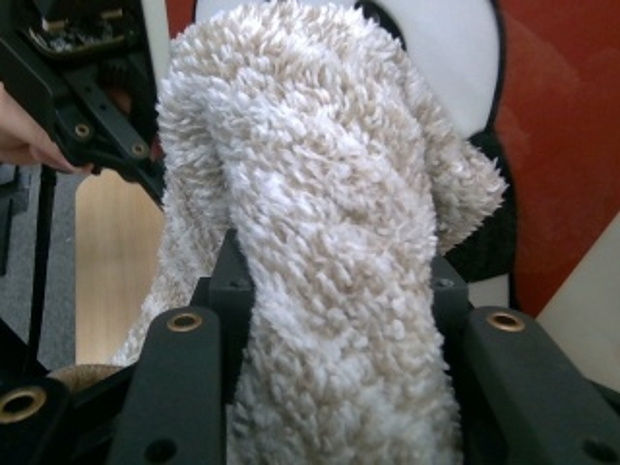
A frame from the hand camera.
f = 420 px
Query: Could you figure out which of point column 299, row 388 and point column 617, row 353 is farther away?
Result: point column 617, row 353
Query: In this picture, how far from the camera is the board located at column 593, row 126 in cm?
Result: 8.6
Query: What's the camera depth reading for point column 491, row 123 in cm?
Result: 9.7
